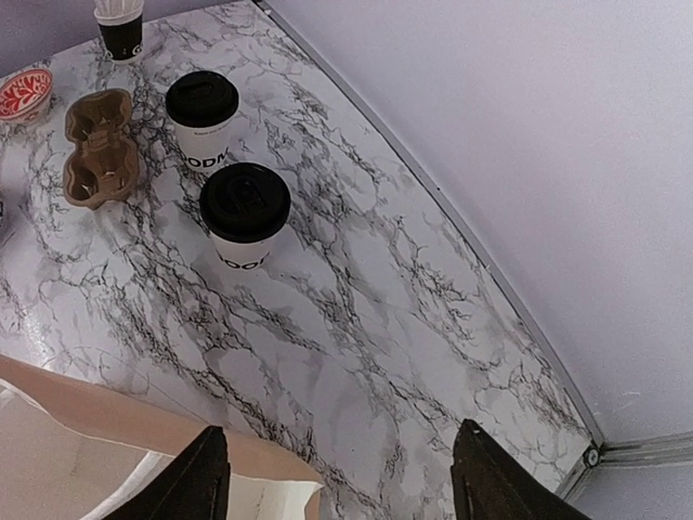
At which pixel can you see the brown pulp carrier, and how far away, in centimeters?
(100, 147), 41.3 centimeters

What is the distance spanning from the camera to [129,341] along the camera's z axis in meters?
0.364

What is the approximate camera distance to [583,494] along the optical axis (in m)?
0.409

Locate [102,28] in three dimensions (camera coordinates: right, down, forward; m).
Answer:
(-0.398, -0.386, 0.462)

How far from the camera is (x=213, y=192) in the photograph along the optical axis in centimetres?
33.4

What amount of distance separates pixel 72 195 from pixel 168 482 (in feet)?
1.455

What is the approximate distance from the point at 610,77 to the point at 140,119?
0.627 meters

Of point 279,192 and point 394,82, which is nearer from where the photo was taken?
point 279,192

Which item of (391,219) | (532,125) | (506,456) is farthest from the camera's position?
(391,219)

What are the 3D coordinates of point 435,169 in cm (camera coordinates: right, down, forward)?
(15.5, -13.9, 56.8)

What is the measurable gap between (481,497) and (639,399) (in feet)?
1.727

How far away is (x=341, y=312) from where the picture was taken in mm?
443

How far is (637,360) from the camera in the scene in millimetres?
378

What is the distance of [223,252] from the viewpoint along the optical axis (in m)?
0.387

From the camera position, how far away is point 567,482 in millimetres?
412

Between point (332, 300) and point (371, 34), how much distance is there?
1.428ft

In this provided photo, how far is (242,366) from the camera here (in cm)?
38.6

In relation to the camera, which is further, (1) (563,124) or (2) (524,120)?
(2) (524,120)
